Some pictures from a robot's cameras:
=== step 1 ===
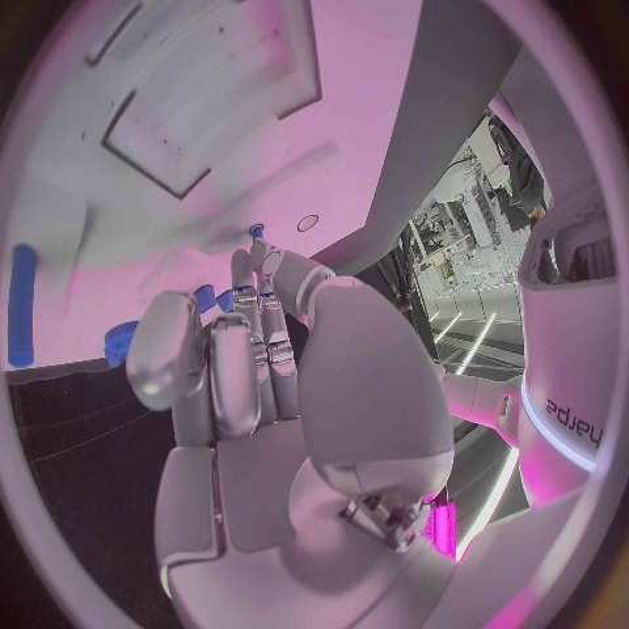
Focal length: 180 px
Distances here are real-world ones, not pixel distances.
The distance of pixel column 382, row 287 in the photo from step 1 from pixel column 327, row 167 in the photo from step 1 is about 628 mm.
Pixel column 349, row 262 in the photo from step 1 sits 427 mm from the camera.
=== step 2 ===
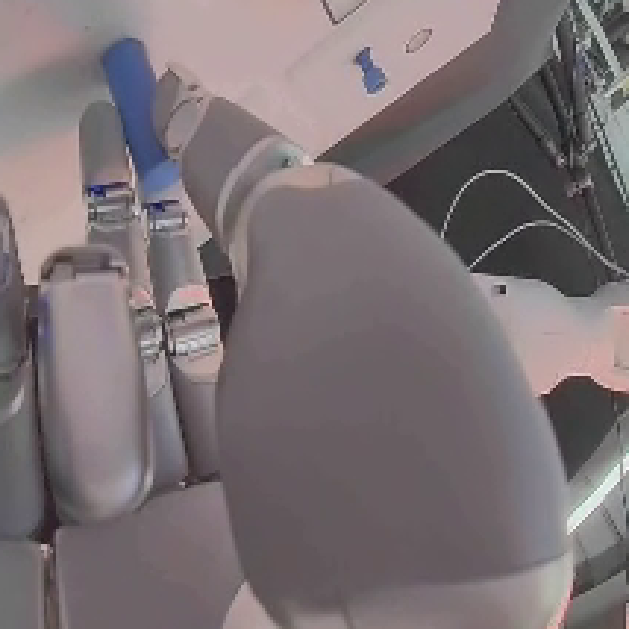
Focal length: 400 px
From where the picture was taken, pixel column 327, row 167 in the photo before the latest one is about 109 mm away.
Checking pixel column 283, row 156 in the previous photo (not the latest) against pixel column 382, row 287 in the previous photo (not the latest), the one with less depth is pixel column 283, row 156 in the previous photo (not the latest).
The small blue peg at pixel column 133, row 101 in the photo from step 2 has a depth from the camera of 110 mm.
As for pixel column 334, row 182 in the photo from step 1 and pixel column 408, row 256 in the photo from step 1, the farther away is pixel column 408, row 256 in the photo from step 1.
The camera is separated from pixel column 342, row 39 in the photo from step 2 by 191 mm.
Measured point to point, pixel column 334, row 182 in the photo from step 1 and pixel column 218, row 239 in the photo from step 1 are 99 mm apart.
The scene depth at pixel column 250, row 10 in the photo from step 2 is 140 mm.
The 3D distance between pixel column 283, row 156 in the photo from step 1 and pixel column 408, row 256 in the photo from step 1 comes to 632 mm.
